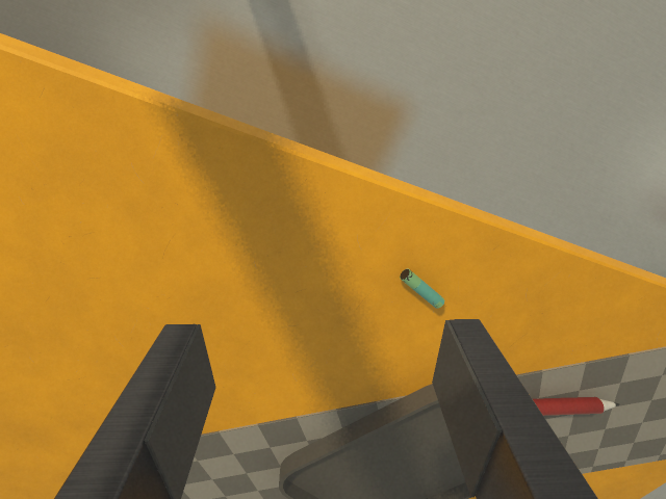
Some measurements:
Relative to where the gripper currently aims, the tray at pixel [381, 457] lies 0.06 m to the right and 0.34 m down.
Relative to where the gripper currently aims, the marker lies 0.25 m to the right and 0.24 m down.
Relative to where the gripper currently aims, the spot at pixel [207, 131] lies 0.07 m to the left and 0.03 m up.
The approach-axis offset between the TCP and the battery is 0.15 m.
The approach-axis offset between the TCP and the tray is 0.16 m.
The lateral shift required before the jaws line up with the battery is 0.08 m to the right.
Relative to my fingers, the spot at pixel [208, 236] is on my left.
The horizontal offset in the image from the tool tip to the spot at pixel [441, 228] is 0.09 m to the right.
